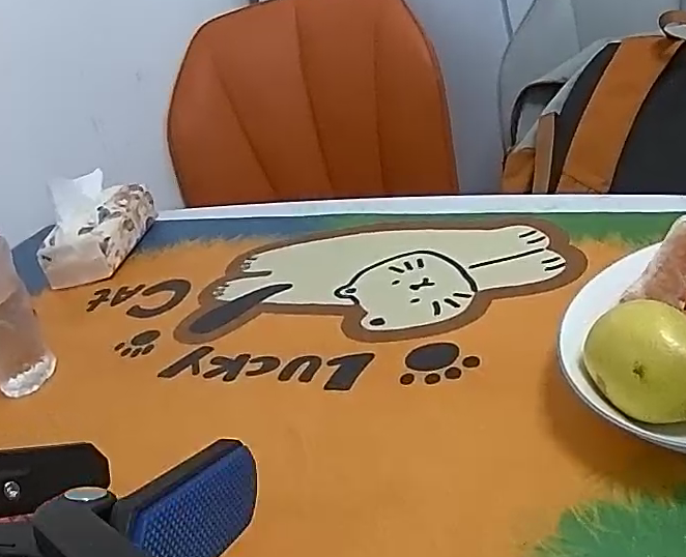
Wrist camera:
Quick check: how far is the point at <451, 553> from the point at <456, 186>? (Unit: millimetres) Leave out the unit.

929

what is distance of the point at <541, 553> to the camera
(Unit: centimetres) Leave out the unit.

34.9

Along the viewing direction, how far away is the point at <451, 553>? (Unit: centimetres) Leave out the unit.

36.8

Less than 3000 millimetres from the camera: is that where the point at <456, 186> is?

Yes.

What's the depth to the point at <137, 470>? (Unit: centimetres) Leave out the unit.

50.4

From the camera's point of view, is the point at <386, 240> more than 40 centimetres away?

Yes.

